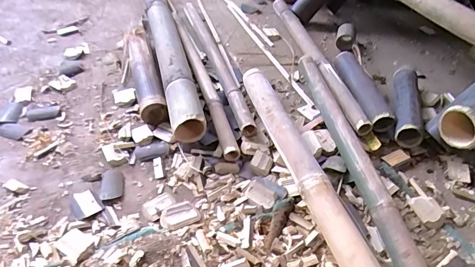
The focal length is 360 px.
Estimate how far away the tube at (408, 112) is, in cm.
85.2
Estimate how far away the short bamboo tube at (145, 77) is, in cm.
91.7
